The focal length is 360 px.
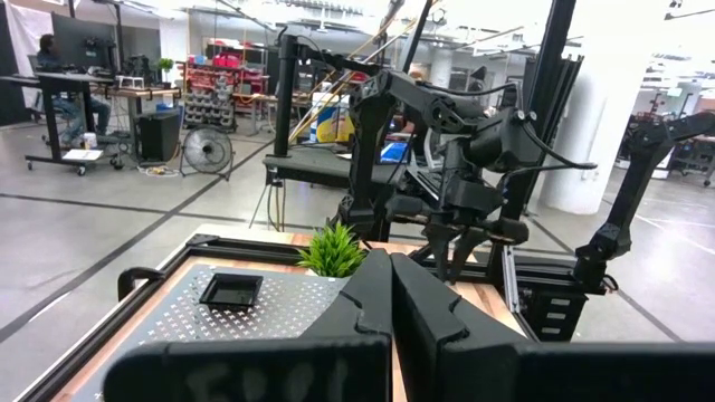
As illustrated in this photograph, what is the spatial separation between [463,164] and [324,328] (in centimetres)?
43.0

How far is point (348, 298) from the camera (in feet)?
0.243

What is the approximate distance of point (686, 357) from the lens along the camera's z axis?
37 millimetres

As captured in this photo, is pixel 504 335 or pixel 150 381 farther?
pixel 504 335

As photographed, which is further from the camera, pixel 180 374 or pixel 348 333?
pixel 348 333

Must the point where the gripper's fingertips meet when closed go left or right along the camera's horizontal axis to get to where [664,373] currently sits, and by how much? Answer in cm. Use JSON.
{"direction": "right", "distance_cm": 2.2}

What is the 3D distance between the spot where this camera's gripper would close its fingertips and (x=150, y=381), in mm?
80

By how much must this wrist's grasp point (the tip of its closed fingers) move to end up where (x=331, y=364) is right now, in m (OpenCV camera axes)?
(-0.013, -0.003, -0.073)

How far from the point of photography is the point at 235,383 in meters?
0.037

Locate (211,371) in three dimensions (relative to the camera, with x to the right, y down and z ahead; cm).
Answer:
(-1.5, 1.7, 3.6)

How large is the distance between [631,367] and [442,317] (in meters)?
0.033

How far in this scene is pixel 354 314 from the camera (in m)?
0.067

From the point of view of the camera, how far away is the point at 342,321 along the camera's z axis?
6.5cm

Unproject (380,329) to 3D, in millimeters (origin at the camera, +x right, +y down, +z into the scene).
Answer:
(3, 21, 61)

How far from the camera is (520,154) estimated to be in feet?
1.347

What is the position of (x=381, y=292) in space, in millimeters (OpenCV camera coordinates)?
(4, 19, 77)

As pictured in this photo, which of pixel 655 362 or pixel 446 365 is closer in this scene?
pixel 655 362

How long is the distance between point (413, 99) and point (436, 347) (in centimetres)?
55.3

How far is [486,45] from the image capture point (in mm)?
3709

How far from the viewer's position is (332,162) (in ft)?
3.618

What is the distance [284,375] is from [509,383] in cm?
2.5

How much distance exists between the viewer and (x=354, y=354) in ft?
0.120

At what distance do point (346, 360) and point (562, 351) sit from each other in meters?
0.022
